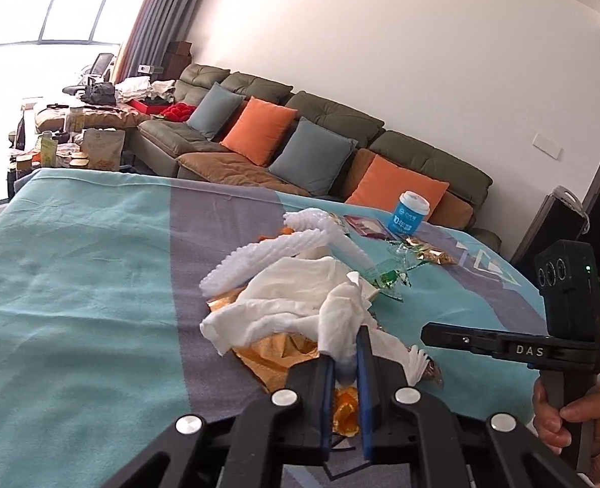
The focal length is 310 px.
Seen from the camera, the sofa @ 343,129 lies at a depth of 5.8 ft.
In this image, the depth of the crumpled white tissue @ 290,305 is roughly 0.4 ft.
Along the camera's viewing axis, the point at 408,299 is 1.2 ft out.
Of the two, the point at 166,137 and the point at 552,178, the one nearest the camera is the point at 552,178.
